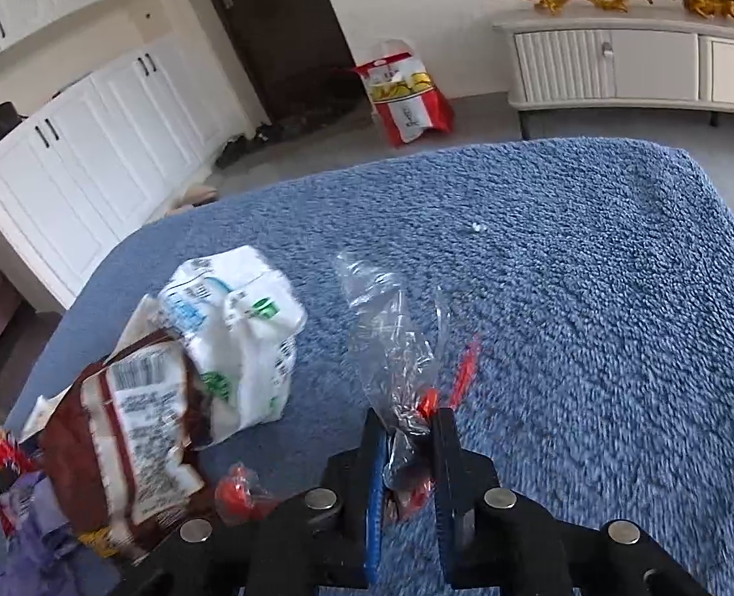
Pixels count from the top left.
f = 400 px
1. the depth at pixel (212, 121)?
86.3 in
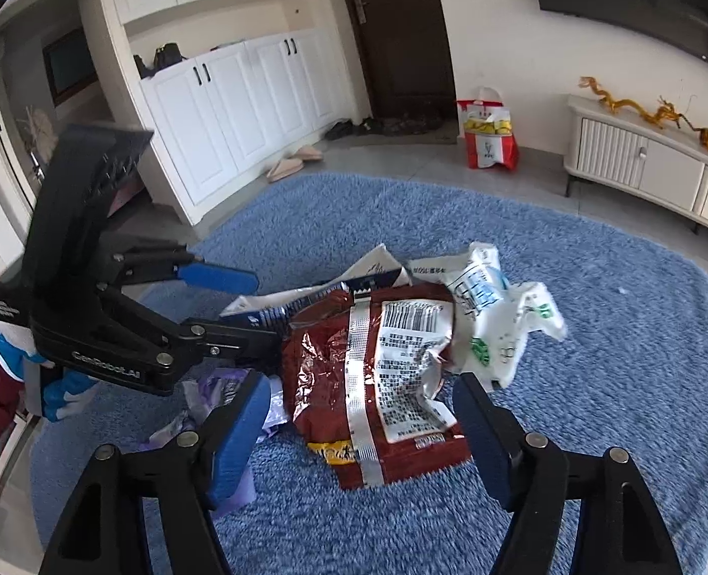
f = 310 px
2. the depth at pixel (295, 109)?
75.9 in
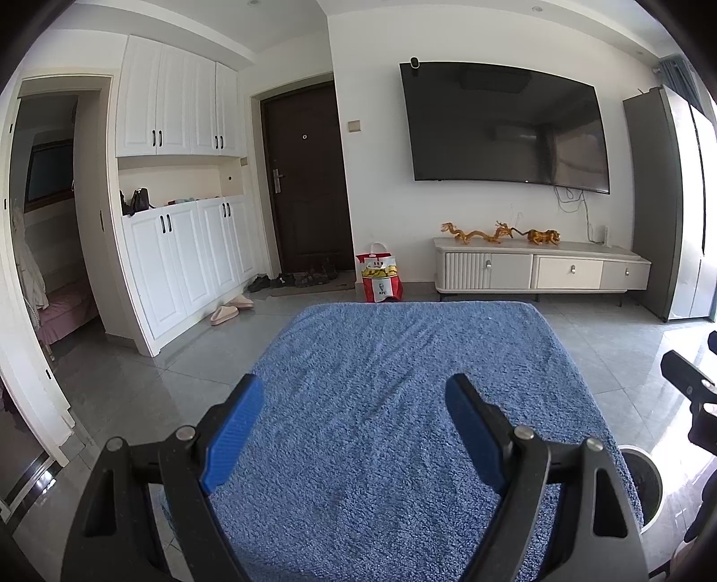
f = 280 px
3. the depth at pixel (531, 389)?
13.3 in
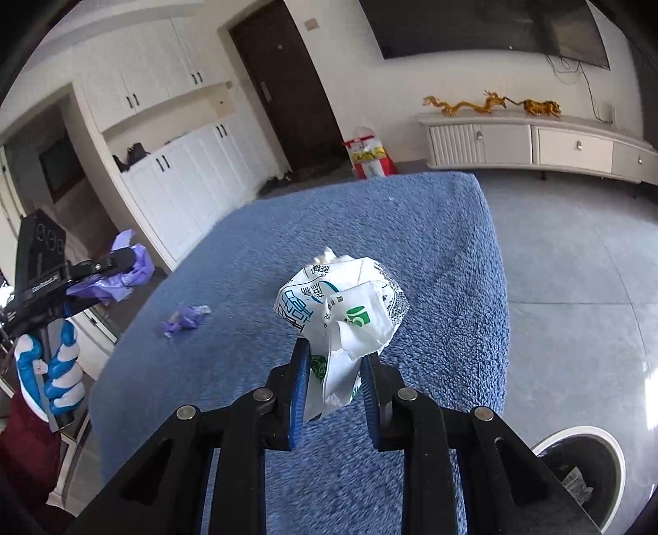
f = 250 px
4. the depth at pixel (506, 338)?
6.3 in
